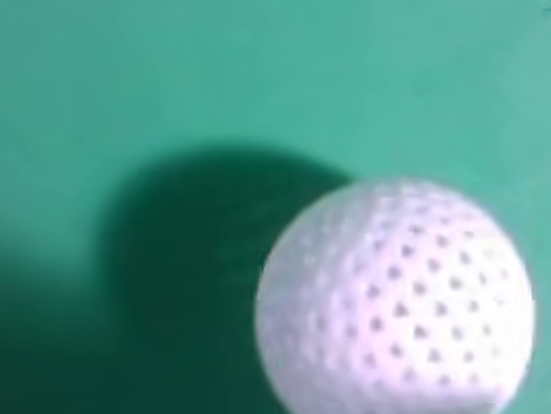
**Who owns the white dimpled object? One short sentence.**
Can't tell who owns it from the photo.

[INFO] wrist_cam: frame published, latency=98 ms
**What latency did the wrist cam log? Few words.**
98 ms

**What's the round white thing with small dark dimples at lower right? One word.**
Ball

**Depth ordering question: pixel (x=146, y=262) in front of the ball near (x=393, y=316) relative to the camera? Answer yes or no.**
No

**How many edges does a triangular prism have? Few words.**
9 edges

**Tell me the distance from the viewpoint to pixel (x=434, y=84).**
0.191 m

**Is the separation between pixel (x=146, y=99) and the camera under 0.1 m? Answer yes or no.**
No

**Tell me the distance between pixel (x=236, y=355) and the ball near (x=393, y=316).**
0.054 m

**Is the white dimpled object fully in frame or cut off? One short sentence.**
It's slightly cut off by the bottom edge of the frame.

